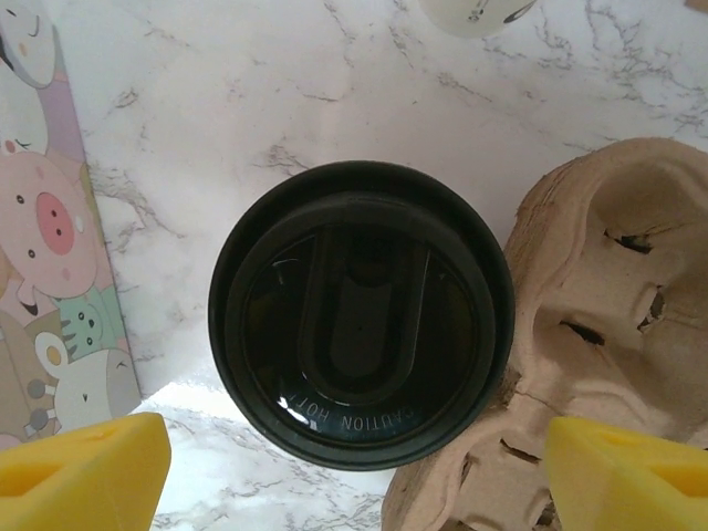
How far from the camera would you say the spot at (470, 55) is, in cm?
~22.5cm.
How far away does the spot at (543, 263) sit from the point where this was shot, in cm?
~15.2cm.
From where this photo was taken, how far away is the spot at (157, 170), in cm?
~23.4cm.
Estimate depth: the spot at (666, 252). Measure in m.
~0.181m.
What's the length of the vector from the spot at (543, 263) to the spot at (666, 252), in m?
~0.071m.
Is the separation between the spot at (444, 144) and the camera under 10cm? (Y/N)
N.
